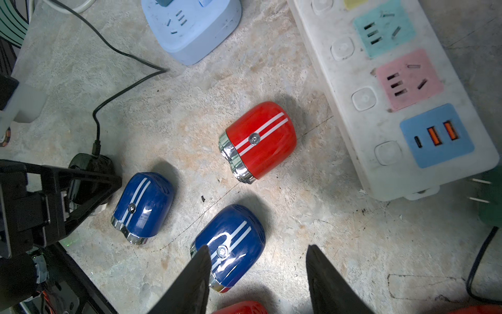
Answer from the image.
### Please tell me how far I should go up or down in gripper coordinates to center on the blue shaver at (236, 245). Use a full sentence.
In gripper coordinates, the vertical correction needed to align with the blue shaver at (236, 245) is 0.052 meters down.

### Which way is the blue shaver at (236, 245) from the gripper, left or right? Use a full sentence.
To grasp the blue shaver at (236, 245), the jaws have to slide left.

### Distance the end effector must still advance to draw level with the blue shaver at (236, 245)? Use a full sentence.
To be level with the blue shaver at (236, 245), the gripper must still advance 0.047 meters.

